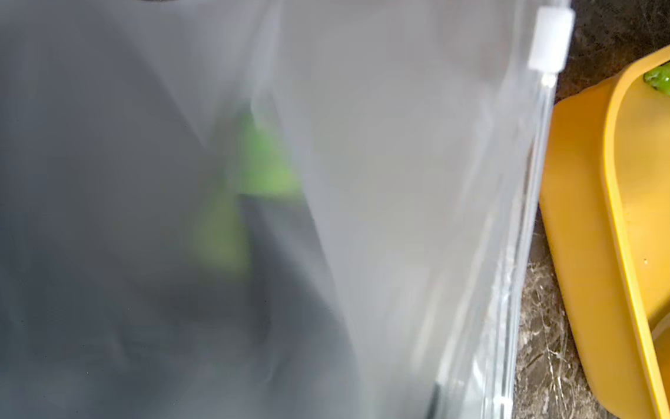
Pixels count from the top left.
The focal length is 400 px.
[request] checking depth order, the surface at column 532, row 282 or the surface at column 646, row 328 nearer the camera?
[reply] The surface at column 646, row 328
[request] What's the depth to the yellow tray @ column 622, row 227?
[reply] 18.7 centimeters
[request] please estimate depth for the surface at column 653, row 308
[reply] 30.7 centimeters
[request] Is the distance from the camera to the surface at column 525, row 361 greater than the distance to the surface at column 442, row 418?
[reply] Yes
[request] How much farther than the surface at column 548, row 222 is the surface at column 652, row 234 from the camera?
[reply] 5.9 centimeters
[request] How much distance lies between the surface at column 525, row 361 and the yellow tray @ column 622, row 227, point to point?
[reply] 11.6 centimeters
